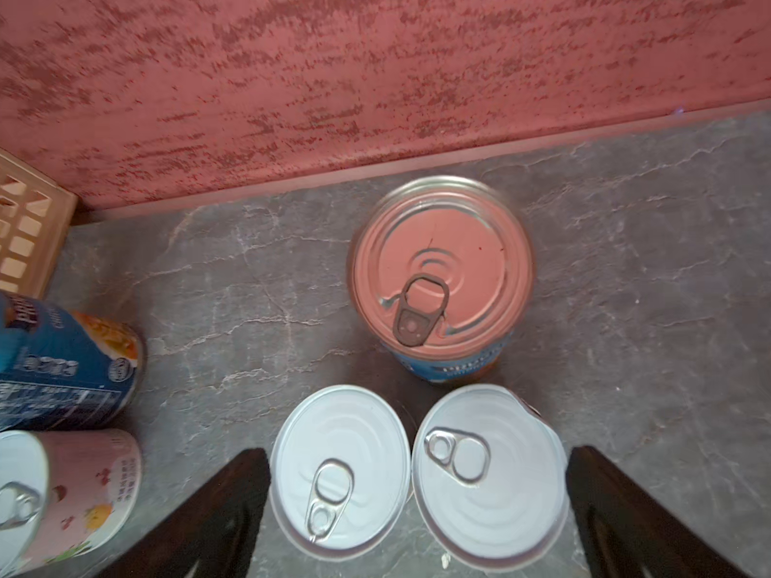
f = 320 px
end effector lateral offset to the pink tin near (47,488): left 20.9 cm
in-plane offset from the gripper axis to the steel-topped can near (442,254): right 1.3 cm / up 3.1 cm
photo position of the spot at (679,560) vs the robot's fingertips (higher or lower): lower
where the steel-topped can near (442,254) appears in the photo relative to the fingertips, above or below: above
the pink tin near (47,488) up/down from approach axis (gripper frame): down 9.2 cm
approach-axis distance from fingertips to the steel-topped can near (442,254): 7.9 cm
